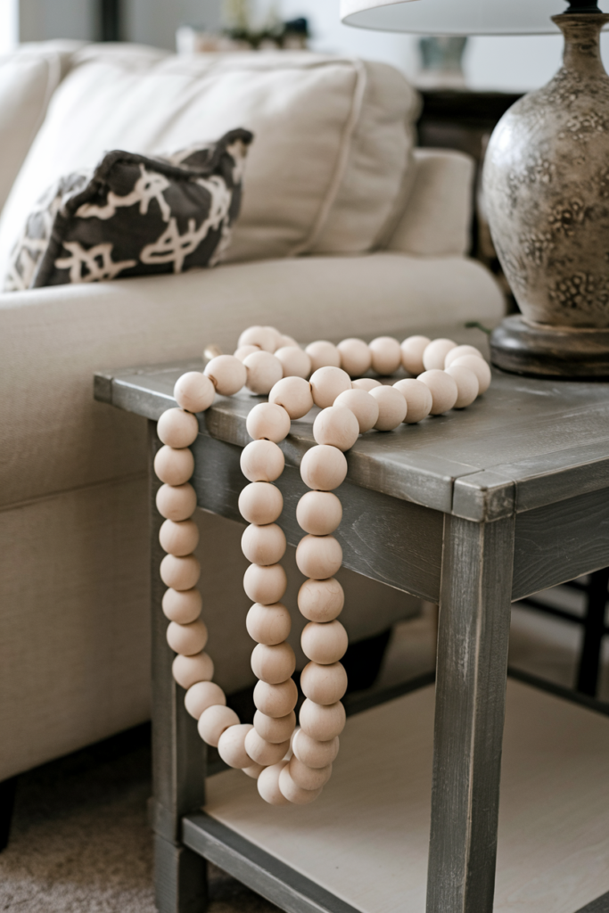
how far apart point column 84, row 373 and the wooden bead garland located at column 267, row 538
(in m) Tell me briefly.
About 0.34 meters.
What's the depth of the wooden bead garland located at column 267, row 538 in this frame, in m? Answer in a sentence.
It's 1.19 meters away.
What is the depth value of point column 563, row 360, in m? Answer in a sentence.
I'd estimate 1.38 meters.
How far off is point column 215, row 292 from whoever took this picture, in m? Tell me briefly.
Estimated at 1.55 meters.
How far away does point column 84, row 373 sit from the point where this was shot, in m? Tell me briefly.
1.42 meters from the camera.
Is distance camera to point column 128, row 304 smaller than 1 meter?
No
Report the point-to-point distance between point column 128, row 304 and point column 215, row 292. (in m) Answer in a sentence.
It comes to 0.11 meters.
